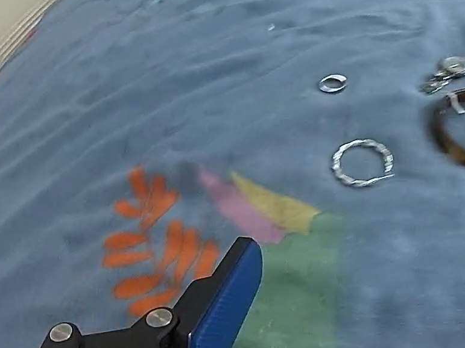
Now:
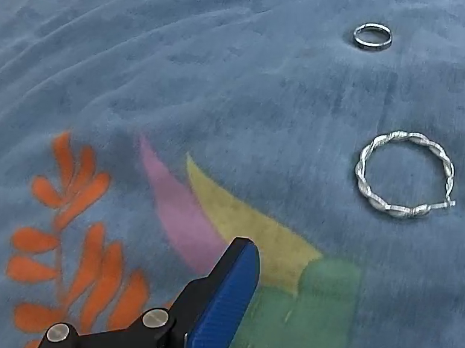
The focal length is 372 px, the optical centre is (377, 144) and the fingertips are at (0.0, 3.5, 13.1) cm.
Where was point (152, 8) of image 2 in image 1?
[177, 80]
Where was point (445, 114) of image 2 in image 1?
[382, 126]
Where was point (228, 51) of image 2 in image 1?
[242, 105]
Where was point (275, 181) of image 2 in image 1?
[287, 176]
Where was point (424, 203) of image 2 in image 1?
[374, 177]
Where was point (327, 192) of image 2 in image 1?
[318, 178]
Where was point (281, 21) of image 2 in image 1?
[272, 82]
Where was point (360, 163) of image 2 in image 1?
[335, 161]
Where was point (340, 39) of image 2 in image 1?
[312, 89]
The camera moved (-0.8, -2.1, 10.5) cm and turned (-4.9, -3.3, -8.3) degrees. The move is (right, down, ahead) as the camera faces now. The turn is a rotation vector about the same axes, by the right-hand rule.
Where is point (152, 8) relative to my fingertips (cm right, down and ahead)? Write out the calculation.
Same point in image 1: (177, 80)
Lens distortion: too large to triangulate
Depth by eye ≈ 19.0 cm
Right of the camera ≈ -14.1 cm
Down from the camera ≈ -8.5 cm
From the fingertips = (right, down, depth) - fingertips = (-14.1, -8.5, 19.0) - (0.0, 3.5, 13.1) = (-14.1, -12.0, 5.9) cm
Between the fingers? no
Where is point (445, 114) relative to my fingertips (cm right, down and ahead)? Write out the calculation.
Same point in image 1: (382, 126)
Lens distortion: small
Without the rotation = (382, 126) rotated by (4.9, 3.3, 8.3) degrees = (408, 96)
Parallax in x = 408 - 445 = -37 px
Pixels from centre = 408 - 377 = 31 px
Depth = (focal length · move right - pixels from centre · move ahead) / parallax = (372 · (-0.8) - 31 · 10.5) / (-37) = (-297.6 - 325.5) / (-37) = -623.1 / (-37) = 16.8 cm
Right of the camera = (x - centre x) · depth / focal length = (445 - 377) · 16.8 / 372 = 3.1 cm
Down from the camera = (y - centre y) · depth / focal length = (114 - 144) · 16.8 / 372 = -1.4 cm
From the fingertips = (right, down, depth) - fingertips = (3.1, -1.4, 16.8) - (0.0, 3.5, 13.1) = (3.1, -4.9, 3.7) cm
Between the fingers? no
